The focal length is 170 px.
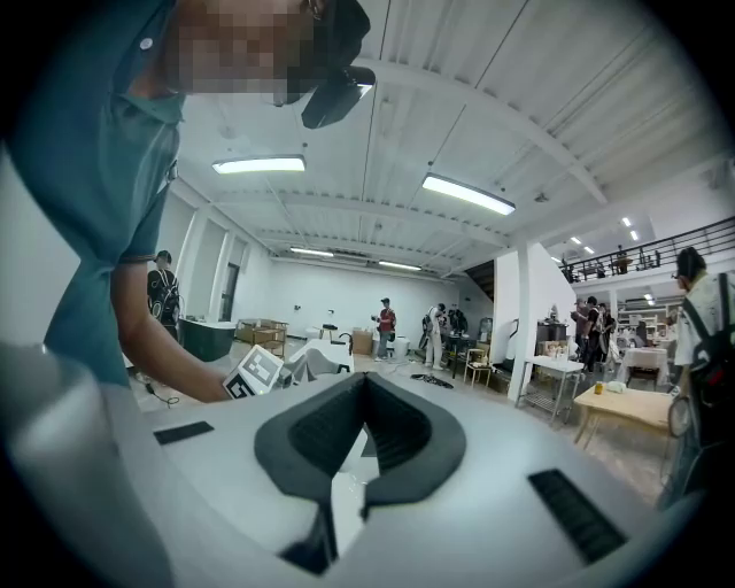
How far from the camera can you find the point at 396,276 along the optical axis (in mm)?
4748

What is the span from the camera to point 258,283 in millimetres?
4562

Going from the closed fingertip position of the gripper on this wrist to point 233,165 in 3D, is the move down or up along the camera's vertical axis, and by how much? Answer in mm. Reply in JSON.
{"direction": "up", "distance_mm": 1369}

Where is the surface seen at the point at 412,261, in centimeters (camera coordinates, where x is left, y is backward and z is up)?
(-112.2, -448.6, 79.7)

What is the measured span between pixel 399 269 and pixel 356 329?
79.57 inches

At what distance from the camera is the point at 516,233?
2.394 metres

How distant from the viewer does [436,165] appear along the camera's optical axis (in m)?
1.562

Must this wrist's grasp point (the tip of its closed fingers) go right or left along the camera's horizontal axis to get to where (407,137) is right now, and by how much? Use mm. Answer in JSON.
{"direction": "right", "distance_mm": 345}

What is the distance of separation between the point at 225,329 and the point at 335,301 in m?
2.780

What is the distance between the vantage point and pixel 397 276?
15.568 feet

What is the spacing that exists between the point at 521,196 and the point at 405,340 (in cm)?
415.1

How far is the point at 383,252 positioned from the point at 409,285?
1.250 metres

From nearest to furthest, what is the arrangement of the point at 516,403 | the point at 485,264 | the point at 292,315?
the point at 516,403 < the point at 485,264 < the point at 292,315

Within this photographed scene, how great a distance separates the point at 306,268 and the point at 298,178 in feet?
9.773

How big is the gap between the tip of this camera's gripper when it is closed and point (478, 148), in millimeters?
2062

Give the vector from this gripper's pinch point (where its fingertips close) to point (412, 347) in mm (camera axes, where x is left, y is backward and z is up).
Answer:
(-1212, -4630, -1543)

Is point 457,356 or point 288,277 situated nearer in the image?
point 457,356

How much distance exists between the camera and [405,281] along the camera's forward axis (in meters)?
4.747

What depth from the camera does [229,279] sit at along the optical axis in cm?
359.5

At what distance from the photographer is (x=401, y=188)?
2059 millimetres

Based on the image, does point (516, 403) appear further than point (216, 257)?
No

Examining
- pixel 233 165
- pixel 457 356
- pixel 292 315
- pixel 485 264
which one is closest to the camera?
pixel 233 165

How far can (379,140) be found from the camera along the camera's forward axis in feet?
4.456

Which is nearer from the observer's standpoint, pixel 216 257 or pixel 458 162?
pixel 458 162

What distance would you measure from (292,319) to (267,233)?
95.32 inches

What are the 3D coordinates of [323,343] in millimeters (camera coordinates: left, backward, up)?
(778, -2745, -869)

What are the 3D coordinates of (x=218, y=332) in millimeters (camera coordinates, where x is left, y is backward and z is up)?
(2440, -2236, -663)
